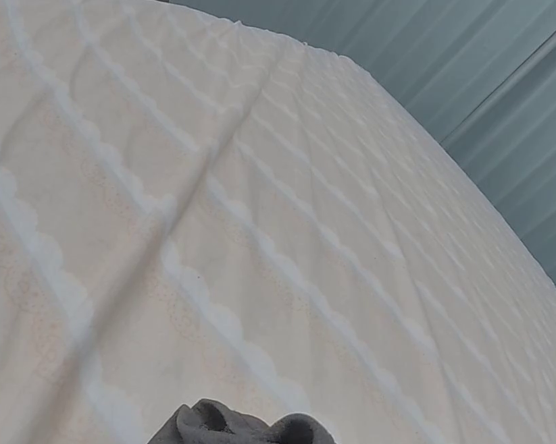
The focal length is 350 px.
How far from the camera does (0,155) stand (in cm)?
18.2

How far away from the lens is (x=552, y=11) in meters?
1.026

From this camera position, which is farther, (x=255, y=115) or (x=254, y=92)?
(x=254, y=92)

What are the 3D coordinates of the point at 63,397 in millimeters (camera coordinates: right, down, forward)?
(-90, 69, 119)

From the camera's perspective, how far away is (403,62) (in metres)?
1.390

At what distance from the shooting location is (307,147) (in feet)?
1.402

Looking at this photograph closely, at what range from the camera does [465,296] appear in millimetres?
418

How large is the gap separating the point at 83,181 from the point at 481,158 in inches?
57.90

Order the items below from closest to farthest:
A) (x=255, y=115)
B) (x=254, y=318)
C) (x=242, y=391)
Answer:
(x=242, y=391) → (x=254, y=318) → (x=255, y=115)

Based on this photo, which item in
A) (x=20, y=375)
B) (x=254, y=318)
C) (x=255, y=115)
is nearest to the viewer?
(x=20, y=375)

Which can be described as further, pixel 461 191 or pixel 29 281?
pixel 461 191

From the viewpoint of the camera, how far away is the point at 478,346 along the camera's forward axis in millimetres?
353

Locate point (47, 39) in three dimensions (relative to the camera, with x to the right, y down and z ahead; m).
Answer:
(-0.214, -0.181, 0.285)

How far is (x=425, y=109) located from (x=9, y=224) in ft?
4.976

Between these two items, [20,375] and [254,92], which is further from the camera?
[254,92]

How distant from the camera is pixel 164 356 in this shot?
6.24 inches

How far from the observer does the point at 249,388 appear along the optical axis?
171 mm

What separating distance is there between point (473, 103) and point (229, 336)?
4.793 feet

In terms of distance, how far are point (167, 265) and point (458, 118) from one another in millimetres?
1449

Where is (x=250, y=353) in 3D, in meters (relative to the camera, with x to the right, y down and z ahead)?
(-0.016, 0.073, 0.187)

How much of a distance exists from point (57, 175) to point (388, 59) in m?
1.518

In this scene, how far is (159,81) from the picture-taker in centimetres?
34.4

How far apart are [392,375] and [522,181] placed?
136.9cm
